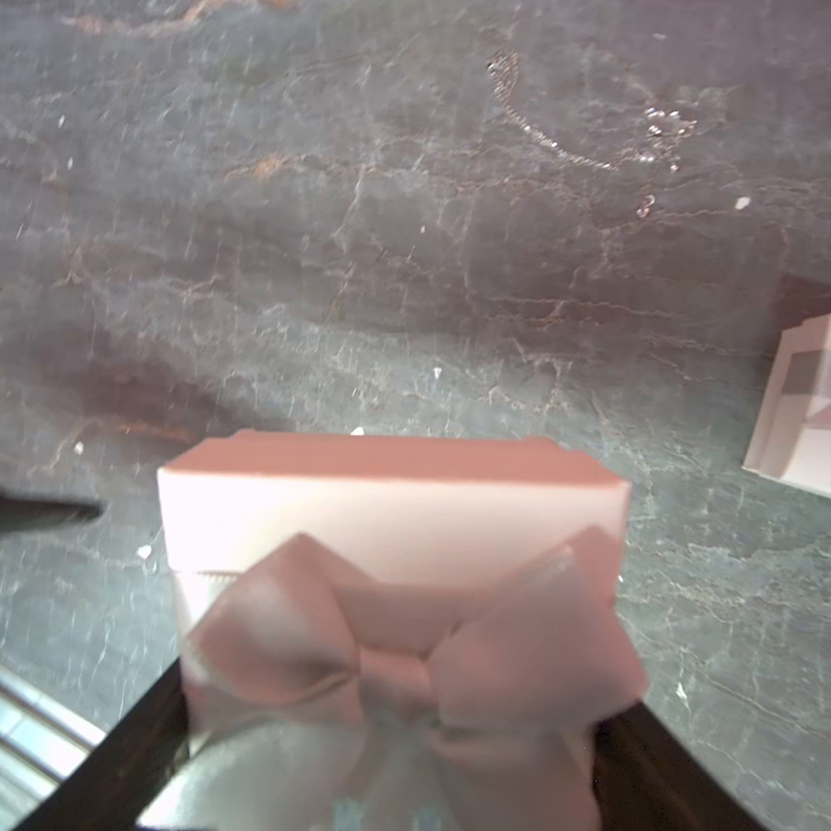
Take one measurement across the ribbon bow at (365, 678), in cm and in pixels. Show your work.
True size ≈ 7.0 cm
Opposite edges: (185, 678), (645, 678)
Apparent size = 645 - 185 = 460 px
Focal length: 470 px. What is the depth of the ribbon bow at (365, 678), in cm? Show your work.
Distance from the camera = focal length * true size / apparent size = 470 * 7.0 / 460 = 7.2 cm
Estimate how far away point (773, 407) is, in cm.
23.9
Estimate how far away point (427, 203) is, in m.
0.278
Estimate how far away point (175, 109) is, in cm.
30.7
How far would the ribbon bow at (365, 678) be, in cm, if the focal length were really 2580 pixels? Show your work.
Distance from the camera = focal length * true size / apparent size = 2580 * 7.0 / 460 = 39.3 cm
